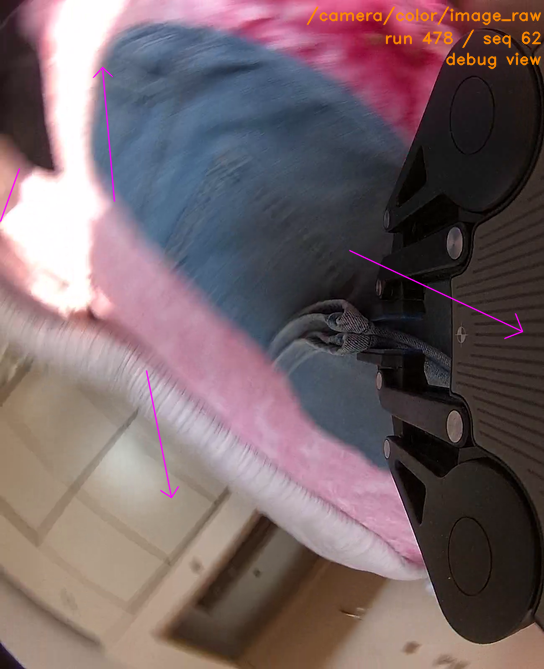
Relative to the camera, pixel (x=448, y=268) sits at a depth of 0.06 meters.
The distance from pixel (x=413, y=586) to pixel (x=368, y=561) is 0.92 meters.
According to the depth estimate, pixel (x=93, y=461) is 1.57 meters from the camera.
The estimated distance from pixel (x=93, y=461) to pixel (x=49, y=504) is 0.52 meters.
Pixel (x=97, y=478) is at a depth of 1.55 meters.
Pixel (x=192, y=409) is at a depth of 0.76 meters.
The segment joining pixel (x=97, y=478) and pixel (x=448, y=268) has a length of 2.18 meters.
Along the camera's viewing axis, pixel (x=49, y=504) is 1.36 meters out.
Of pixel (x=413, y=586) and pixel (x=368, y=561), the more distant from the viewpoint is pixel (x=413, y=586).
